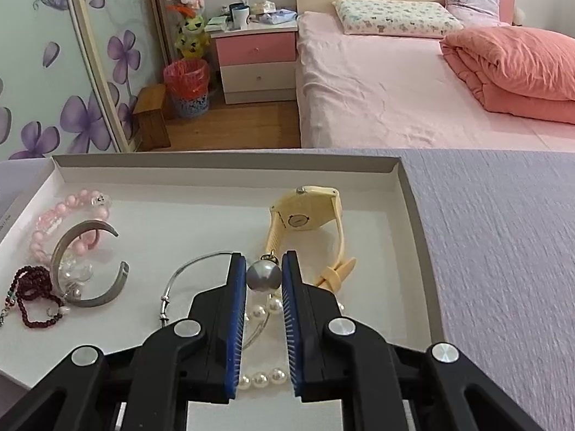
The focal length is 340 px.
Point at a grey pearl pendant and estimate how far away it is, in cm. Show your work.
Location: (263, 276)
Endpoints: (263, 255), (263, 292)
Apparent size = 292 - 255 = 37 px
True size ≈ 1.4 cm
Distance from the camera = focal length × true size / apparent size = 340 × 1.4 / 37 = 12.9 cm
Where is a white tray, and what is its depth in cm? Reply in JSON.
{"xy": [178, 206], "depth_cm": 26.7}
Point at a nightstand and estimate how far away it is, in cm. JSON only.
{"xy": [257, 59], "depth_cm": 178.6}
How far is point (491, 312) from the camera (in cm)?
16.9
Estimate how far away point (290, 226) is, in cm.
23.0
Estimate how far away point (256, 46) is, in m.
1.739
